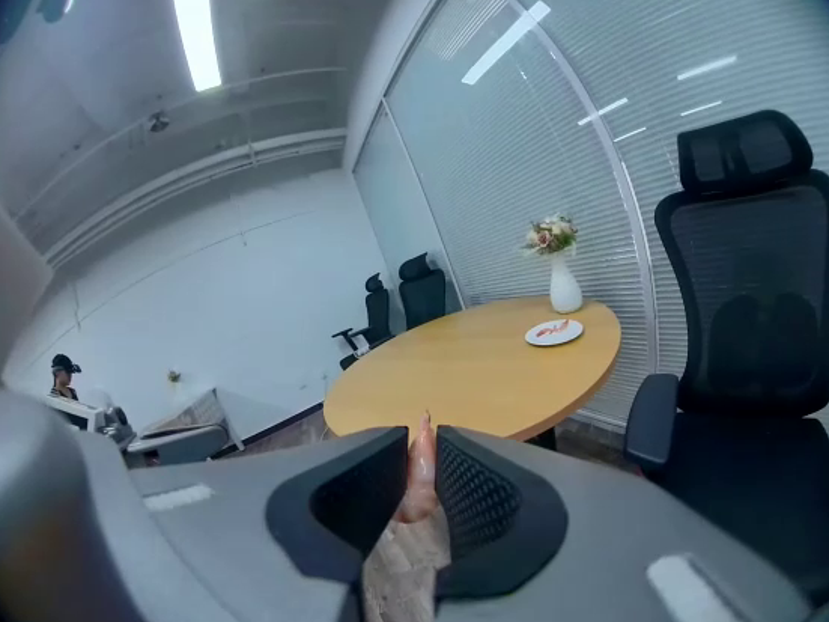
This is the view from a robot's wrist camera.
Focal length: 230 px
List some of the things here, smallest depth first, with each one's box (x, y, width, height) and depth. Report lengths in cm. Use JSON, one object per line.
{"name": "white plate", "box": [525, 319, 59, 27], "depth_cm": 52.8}
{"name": "white vase", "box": [549, 253, 33, 60], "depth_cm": 64.7}
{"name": "black office chair", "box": [399, 253, 46, 77], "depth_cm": 171.6}
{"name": "black office chair", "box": [331, 273, 62, 97], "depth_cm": 231.7}

